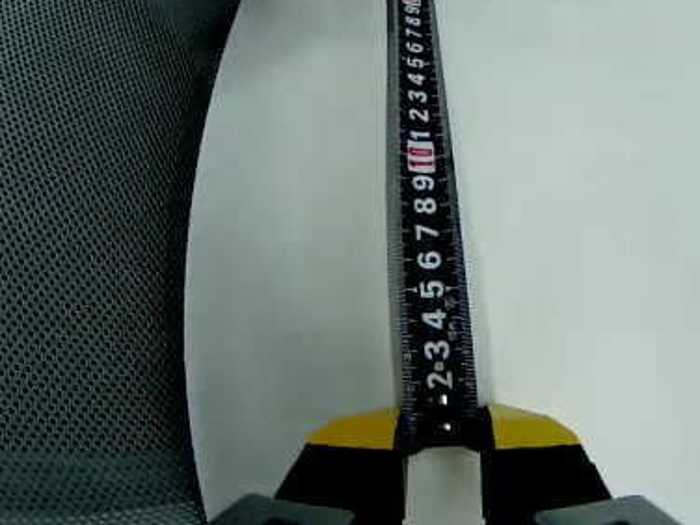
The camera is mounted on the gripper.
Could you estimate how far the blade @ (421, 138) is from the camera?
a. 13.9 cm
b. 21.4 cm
a
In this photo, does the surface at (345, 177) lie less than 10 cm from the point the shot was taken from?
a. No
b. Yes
a
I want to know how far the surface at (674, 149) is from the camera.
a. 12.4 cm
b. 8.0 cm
a
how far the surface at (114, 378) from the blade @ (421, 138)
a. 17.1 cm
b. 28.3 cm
a
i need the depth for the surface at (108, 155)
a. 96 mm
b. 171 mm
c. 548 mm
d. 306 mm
b
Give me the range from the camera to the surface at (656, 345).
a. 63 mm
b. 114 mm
b
